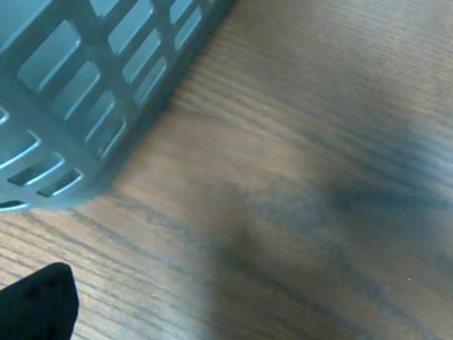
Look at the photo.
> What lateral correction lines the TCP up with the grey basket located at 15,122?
That's 8.1 centimetres to the left.
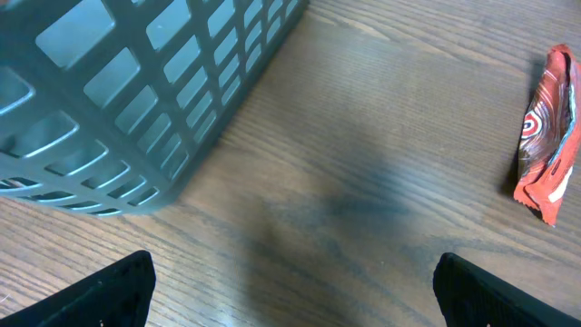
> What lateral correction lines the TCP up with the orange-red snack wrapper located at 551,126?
That's 21.8 centimetres to the right.
